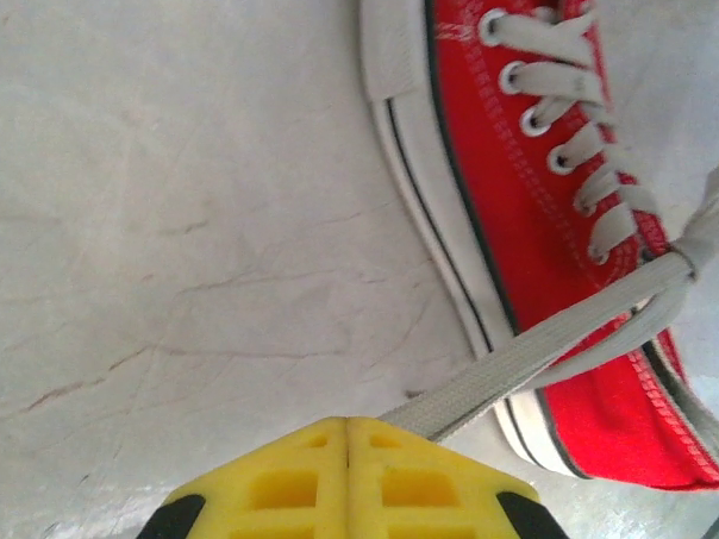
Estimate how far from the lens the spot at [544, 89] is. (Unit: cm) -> 14.2 cm
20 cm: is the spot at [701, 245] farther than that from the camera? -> nope
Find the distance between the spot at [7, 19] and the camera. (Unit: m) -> 0.097 m
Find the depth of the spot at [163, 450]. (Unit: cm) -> 12.0 cm
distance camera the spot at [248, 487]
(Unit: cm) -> 6.7 cm
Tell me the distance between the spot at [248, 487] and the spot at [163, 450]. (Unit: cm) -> 6.5 cm
